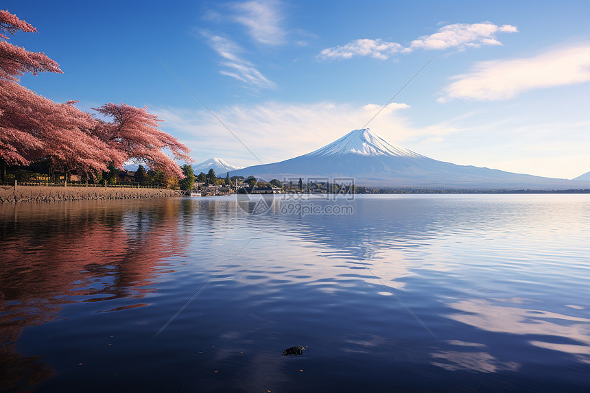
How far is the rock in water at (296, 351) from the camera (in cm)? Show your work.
Edges: (282, 352), (306, 349)
Actual size ~ 32.0 cm
Size in the image = sqrt((306 - 282)**2 + (352 - 349)**2) = 24 px
Focal length ~ 360 px
Distance = focal length * actual size / size in the image = 360 * 32.0 / 24 = 480.0 cm
